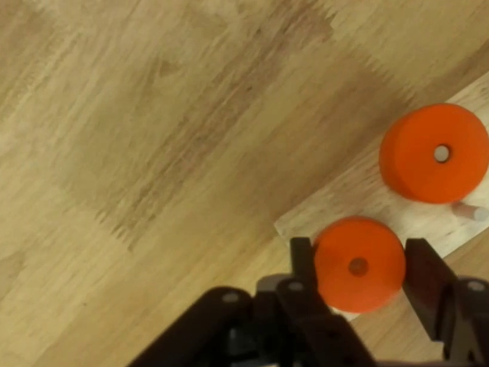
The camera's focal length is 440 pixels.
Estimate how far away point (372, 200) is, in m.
0.19
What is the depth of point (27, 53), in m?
0.18
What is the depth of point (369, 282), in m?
0.16
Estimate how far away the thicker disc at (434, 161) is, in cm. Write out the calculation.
Actual span ≈ 3.5 cm
Edge pixels: (434, 104), (434, 203)
Span in pixels = 203 - 104 = 99 px
Depth = focal length * actual span / span in pixels = 440 * 3.5 / 99 = 15.6 cm
